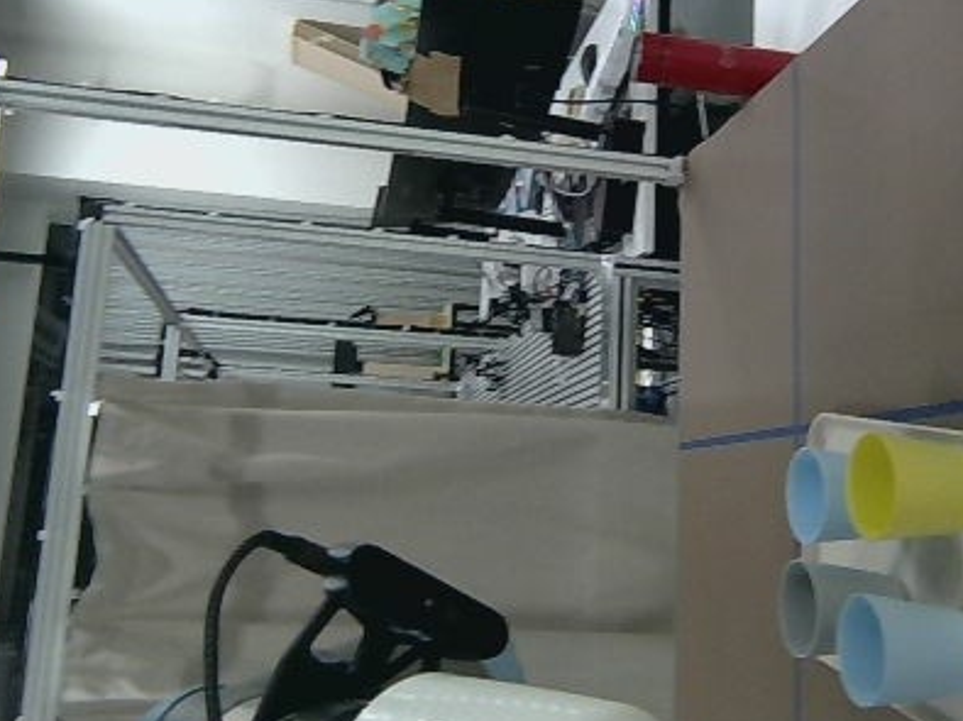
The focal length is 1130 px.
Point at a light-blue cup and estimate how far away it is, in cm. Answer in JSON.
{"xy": [905, 651], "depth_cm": 75.8}
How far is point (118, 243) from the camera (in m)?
2.139
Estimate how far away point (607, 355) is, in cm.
214.3
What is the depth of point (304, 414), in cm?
195.6
